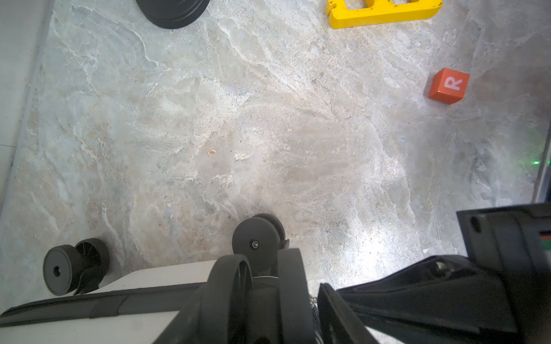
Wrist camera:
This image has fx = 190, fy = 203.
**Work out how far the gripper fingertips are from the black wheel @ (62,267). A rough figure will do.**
roughly 306 millimetres

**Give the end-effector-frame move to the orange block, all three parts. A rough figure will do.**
right: 218 millimetres, up: 80 millimetres and forward: 192 millimetres

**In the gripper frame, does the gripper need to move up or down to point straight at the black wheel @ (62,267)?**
down

